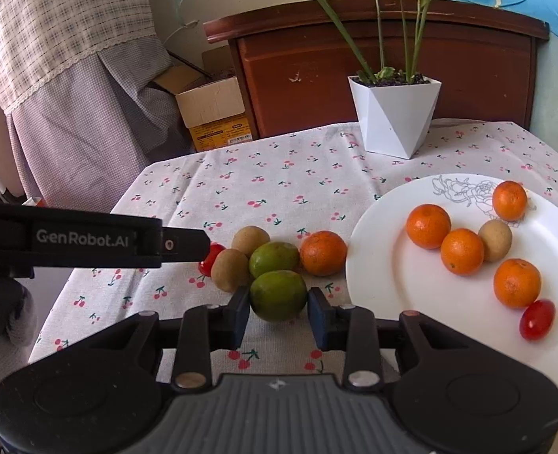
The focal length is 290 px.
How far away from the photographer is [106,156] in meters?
0.44

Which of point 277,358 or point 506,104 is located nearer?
point 277,358

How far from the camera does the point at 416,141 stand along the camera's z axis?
0.927ft

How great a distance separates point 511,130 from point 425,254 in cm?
30.7

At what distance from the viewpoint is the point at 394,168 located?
0.28 meters

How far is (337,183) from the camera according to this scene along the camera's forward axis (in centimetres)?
27.6

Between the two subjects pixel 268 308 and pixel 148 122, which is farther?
pixel 148 122

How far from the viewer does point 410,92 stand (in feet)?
0.81

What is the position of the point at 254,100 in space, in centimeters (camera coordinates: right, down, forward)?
(-3.2, -16.5, 36.0)

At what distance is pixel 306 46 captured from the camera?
0.30 meters

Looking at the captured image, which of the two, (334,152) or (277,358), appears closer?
(277,358)

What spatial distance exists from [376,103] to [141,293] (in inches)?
10.58

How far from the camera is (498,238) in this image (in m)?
0.15

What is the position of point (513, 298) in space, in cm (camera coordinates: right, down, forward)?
(13.0, 4.0, 12.1)

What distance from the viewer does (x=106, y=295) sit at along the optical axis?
8.14 inches

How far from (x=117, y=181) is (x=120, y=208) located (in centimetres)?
19.2

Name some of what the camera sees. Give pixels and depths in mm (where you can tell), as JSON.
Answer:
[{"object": "white plate", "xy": [391, 295], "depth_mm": 158}, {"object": "cherry tomato", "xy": [538, 319]}, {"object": "brown kiwi-like fruit", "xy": [495, 235], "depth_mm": 150}]

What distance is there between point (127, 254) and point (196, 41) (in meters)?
0.74
